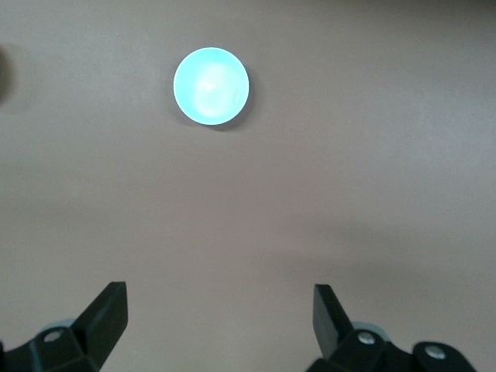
Say whether I should move up or down, in my camera's view, to point at the blue bowl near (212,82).
up
How far to the side of the end effector does the blue bowl lie in centimetres?
left: 3.9cm
Guess how far the blue bowl is from the lens. In centimetres, please.
53.1cm
